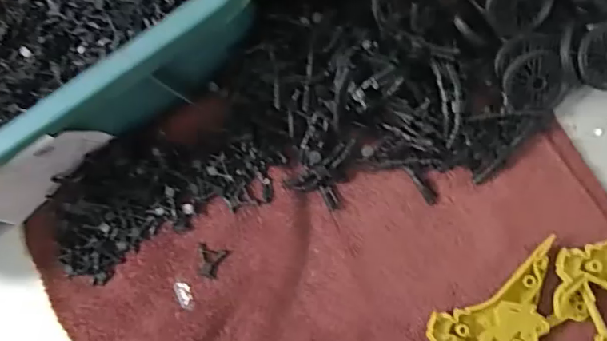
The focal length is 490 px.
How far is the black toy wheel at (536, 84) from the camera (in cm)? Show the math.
Opposite edges: (534, 50), (534, 112)
Real span: about 3.7 cm
Span in pixels = 112 - 50 = 62 px
Distance from the camera = focal length * real span / span in pixels = 490 * 3.7 / 62 = 29.2 cm
